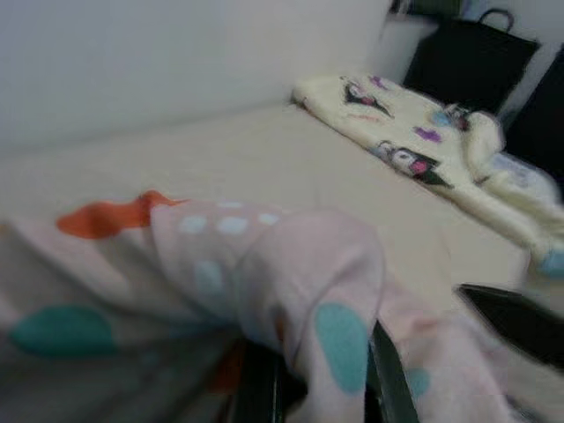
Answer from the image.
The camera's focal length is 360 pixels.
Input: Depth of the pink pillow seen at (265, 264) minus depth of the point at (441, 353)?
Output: Roughly -34 millimetres.
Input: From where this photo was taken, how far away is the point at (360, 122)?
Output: Roughly 1186 millimetres.
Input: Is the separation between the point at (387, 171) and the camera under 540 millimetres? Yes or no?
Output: No.
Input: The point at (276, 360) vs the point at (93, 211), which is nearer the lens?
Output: The point at (276, 360).
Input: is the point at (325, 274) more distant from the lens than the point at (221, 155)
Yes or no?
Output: No.
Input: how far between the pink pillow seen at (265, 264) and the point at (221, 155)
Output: Roughly 831 millimetres.
